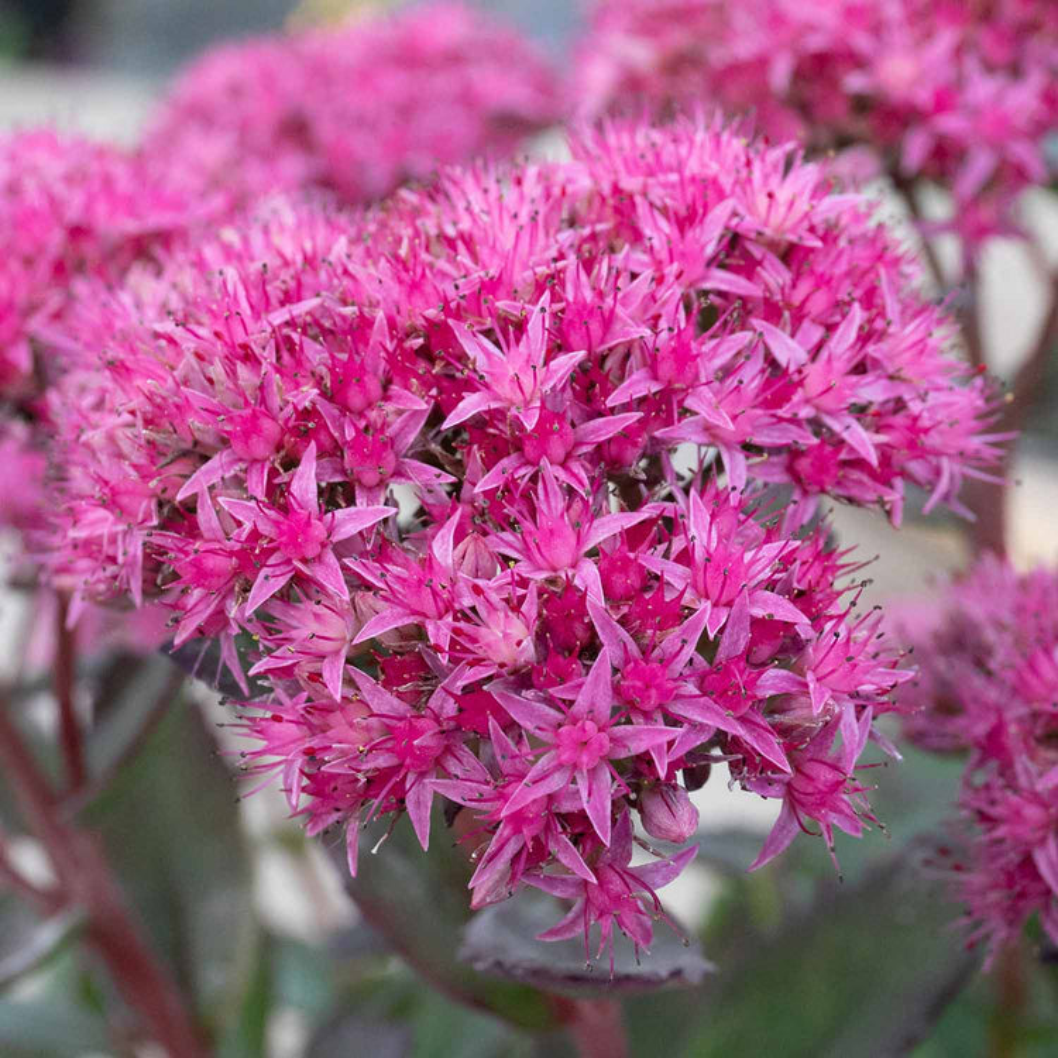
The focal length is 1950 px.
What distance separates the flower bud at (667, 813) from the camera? 6.6 in
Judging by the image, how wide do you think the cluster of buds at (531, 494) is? 3.2 in
